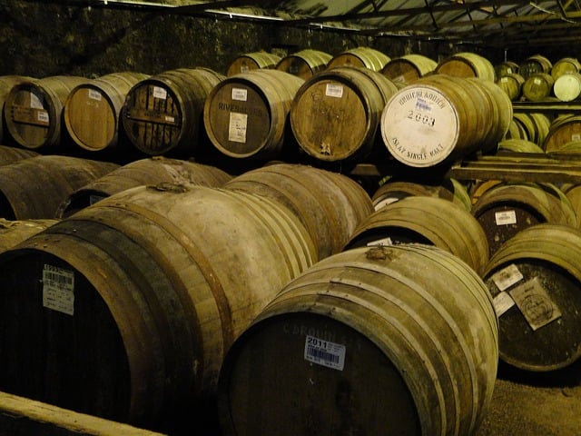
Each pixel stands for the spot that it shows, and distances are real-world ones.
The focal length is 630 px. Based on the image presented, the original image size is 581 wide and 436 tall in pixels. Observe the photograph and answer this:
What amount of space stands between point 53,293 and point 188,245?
1.83ft

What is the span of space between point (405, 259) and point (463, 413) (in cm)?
65

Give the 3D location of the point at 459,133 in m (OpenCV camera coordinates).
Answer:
(1.43, -0.71, 5.32)

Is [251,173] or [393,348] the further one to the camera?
[251,173]

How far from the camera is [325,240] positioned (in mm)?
4332

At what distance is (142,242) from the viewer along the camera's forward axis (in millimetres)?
2551

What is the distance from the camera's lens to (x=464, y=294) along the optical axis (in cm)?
267

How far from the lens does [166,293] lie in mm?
2465

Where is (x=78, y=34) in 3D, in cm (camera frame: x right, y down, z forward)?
(-323, -278, 962)

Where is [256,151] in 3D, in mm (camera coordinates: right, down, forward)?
(-300, -588, 5566)

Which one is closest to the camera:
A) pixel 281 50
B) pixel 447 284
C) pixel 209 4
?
pixel 447 284

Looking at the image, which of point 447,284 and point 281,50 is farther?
point 281,50

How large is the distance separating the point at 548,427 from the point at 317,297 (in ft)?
6.95

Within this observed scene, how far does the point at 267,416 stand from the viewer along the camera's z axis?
229 cm

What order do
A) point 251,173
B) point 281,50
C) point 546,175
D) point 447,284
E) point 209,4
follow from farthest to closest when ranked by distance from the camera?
point 281,50 → point 209,4 → point 546,175 → point 251,173 → point 447,284

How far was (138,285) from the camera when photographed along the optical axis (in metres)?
2.40

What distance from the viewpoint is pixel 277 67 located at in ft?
32.6

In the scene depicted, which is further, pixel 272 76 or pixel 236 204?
pixel 272 76

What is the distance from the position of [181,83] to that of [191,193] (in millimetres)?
3190

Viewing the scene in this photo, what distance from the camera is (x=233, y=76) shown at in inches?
223

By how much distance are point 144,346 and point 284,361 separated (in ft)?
1.71

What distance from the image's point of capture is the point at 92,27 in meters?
9.81

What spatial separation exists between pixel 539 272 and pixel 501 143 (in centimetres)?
517
